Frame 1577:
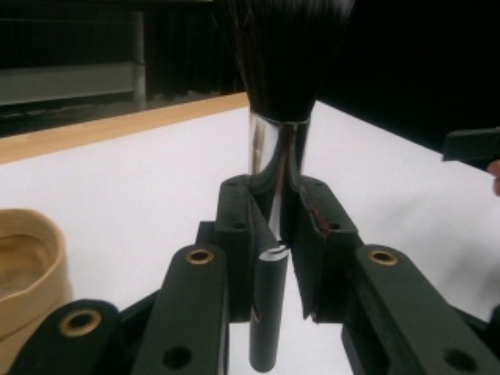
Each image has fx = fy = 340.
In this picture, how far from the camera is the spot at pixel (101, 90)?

64.0 inches.

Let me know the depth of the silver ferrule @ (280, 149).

3.4 inches.

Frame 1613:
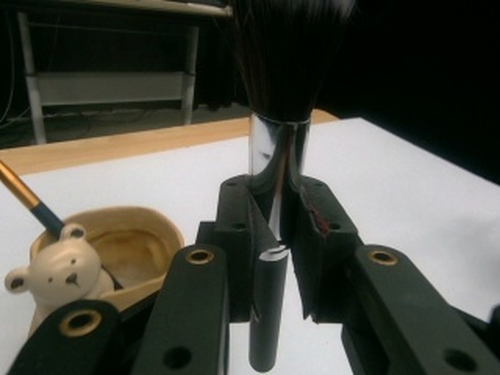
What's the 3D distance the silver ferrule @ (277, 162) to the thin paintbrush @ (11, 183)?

5.4 inches.

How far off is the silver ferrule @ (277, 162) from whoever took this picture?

3.4 inches.

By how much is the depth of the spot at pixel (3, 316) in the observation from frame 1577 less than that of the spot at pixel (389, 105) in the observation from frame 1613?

42.2 inches.

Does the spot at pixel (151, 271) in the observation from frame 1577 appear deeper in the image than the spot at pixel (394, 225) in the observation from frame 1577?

Nope.

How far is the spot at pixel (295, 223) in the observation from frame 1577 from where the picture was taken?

3.8 inches.

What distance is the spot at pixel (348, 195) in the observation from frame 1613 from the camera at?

16.4 inches.

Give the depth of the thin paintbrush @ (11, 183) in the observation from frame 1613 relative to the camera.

6.1 inches.

